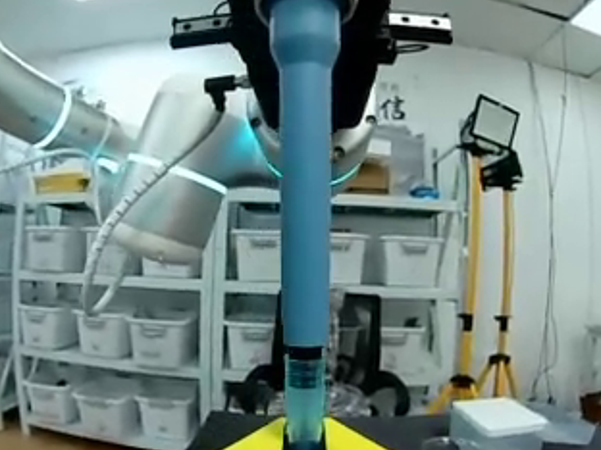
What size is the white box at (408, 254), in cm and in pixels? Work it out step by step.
Physical size: about 22.3 cm
Edge pixels: (407, 284), (410, 236)
Size in the image = sqrt((410 - 407)^2 + (284 - 236)^2) = 48 px
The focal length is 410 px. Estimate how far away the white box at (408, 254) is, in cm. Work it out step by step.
Distance = focal length * physical size / size in the image = 410 * 22.3 / 48 = 190.5 cm
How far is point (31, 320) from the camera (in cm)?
180.5
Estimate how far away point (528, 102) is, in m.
2.336
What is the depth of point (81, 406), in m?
1.763
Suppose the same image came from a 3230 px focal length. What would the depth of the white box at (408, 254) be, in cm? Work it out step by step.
Distance = focal length * physical size / size in the image = 3230 * 22.3 / 48 = 1500.6 cm
